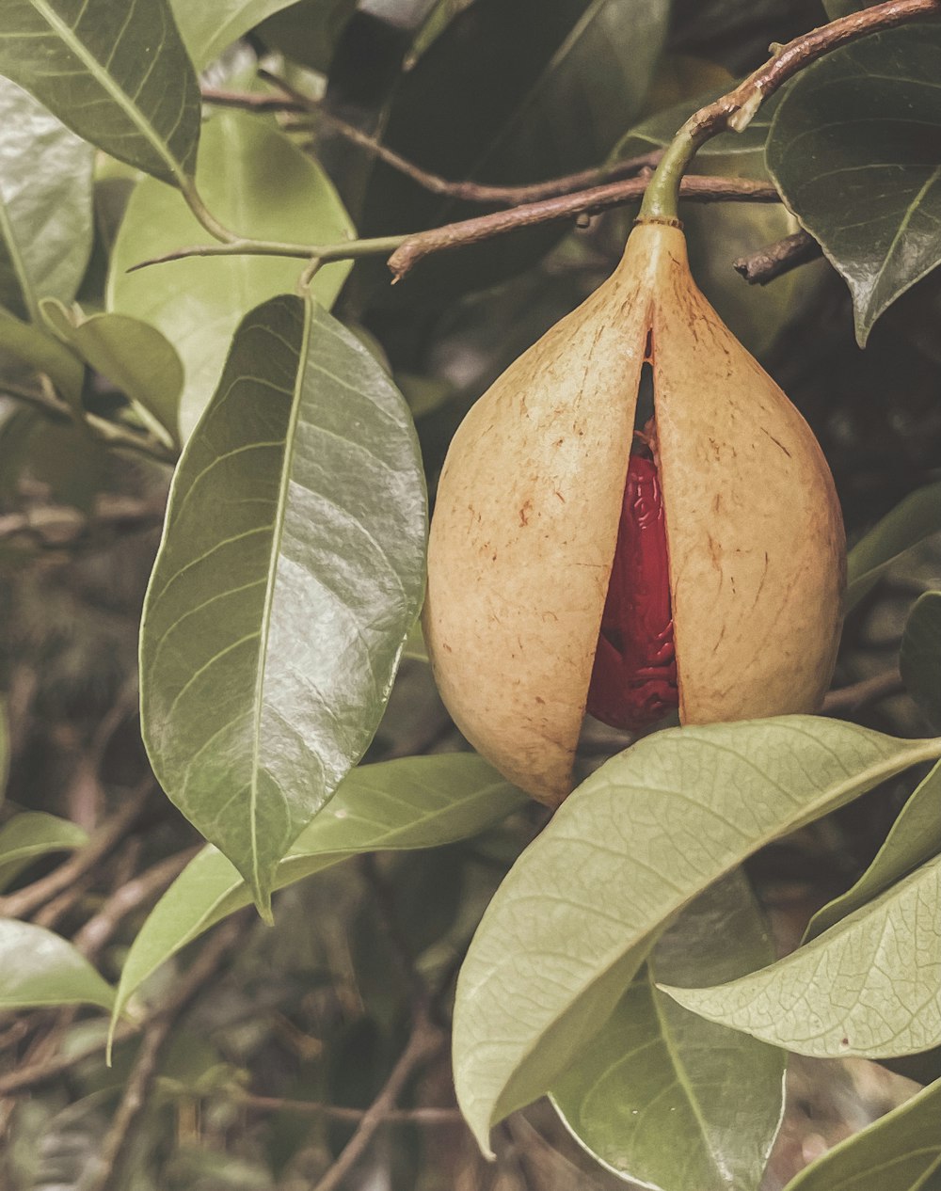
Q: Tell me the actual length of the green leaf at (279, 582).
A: 80 mm
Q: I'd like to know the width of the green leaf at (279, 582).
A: 35 mm
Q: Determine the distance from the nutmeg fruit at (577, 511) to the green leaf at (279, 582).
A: 45 mm
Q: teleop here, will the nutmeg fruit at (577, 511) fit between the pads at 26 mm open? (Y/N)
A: N
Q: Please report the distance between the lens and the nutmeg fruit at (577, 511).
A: 201 mm
